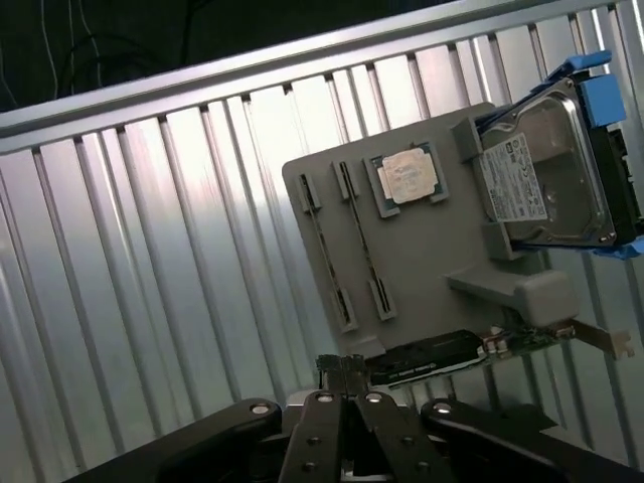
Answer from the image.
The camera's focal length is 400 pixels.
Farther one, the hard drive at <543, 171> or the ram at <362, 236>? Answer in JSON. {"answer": "ram"}
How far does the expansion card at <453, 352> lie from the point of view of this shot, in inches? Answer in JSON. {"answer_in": 12}
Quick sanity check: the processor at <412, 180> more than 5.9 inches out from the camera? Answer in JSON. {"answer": true}
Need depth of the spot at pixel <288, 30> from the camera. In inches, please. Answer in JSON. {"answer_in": 47}
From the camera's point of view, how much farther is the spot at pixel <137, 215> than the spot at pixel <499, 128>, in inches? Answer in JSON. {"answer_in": 3}
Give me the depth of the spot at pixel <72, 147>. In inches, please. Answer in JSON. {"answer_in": 14}
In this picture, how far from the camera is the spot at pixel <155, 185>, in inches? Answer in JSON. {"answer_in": 14}
